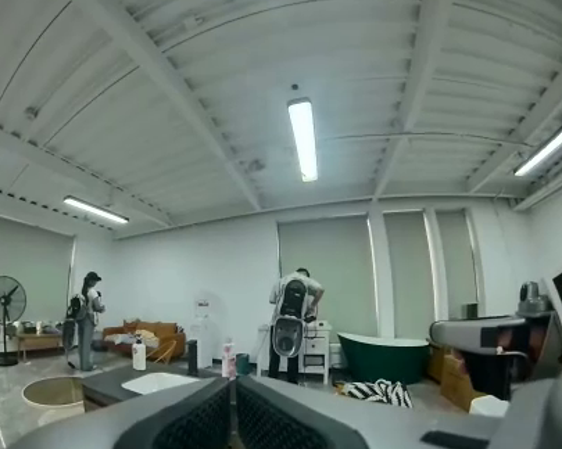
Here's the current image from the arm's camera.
Comparing how far the vanity at (143, 383) and the point at (392, 133) are from the camera, the nearer is the vanity at (143, 383).
Comparing how far the point at (172, 187) and the point at (97, 183) are from the camera, the nearer is the point at (97, 183).
Comparing how far the point at (375, 324) and the point at (342, 142) are from the camera, the nearer is the point at (342, 142).
